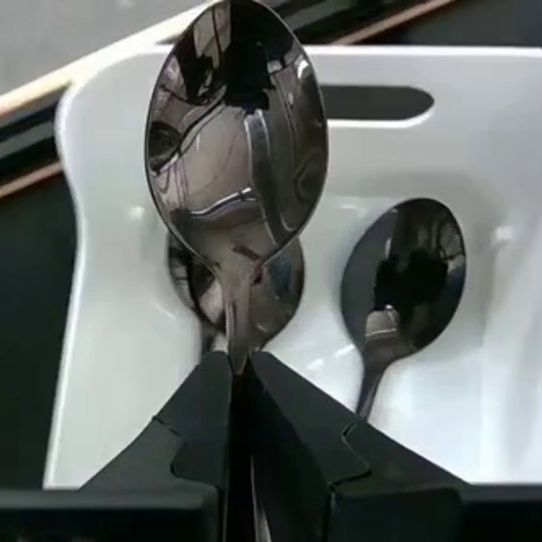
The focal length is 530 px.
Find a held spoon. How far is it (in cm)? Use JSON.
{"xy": [235, 134], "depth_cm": 10.3}
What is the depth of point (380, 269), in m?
0.185
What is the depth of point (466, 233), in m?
0.182
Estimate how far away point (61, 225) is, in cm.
24.0
